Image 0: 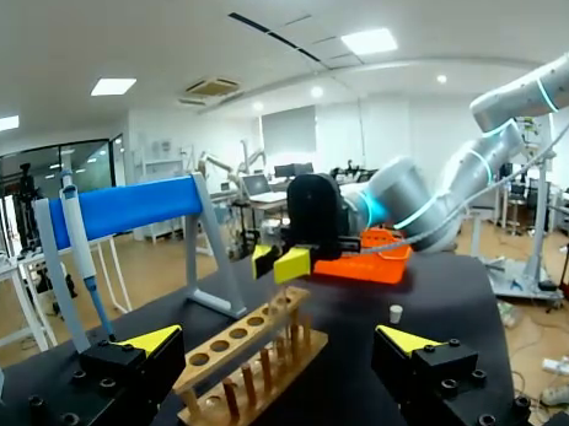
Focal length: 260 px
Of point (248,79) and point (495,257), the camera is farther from point (248,79).
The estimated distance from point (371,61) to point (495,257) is 3.16 m.
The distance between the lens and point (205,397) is 0.24 m.
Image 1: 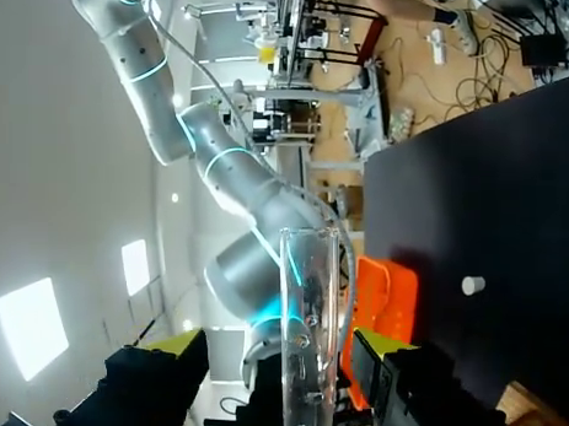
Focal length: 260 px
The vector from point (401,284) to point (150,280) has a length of 3.58 m.
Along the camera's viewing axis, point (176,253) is 4.19 m out.
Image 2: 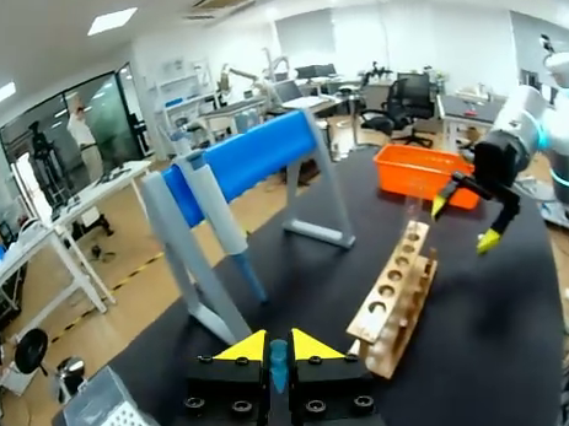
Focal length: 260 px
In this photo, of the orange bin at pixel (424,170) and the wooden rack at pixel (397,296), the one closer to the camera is the wooden rack.
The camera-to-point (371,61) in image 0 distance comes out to 3.30 m.
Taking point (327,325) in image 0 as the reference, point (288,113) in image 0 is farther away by 5.58 m.
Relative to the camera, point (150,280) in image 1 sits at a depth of 3.20 m.
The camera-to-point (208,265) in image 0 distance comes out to 2.92 m.
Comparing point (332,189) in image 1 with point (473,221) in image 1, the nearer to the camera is point (473,221) in image 1.
